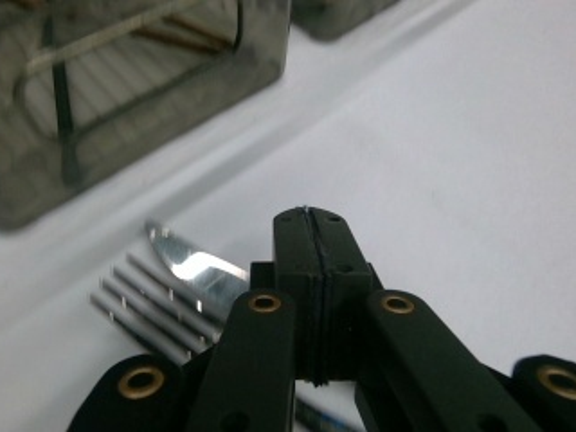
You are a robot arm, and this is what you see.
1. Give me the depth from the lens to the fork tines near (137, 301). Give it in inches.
5.6 inches
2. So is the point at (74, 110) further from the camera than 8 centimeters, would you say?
Yes
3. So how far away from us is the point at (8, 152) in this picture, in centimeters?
12.1 centimeters
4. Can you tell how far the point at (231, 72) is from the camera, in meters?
0.172 meters
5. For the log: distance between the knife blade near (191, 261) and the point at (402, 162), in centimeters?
10.6 centimeters
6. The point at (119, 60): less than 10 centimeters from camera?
No
